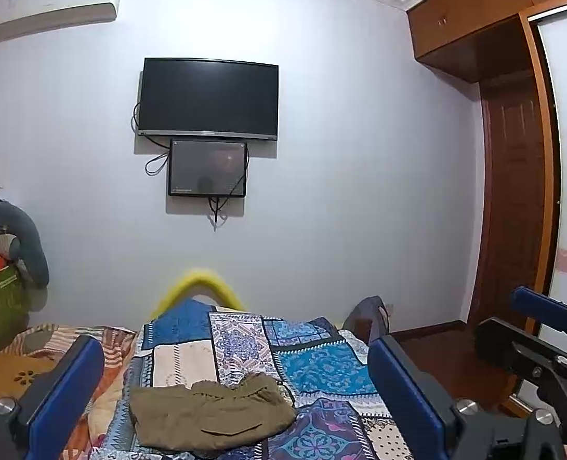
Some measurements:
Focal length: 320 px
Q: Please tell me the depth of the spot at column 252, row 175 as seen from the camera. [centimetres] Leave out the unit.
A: 174.0
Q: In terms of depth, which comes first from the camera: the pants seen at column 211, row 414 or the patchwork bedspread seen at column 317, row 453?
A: patchwork bedspread
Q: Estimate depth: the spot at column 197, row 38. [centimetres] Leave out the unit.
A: 157.2
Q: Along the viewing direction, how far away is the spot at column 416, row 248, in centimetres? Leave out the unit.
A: 215.3
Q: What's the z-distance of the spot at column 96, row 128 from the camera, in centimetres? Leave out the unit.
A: 145.9
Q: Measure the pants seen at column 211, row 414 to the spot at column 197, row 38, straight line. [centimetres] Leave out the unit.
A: 184.2
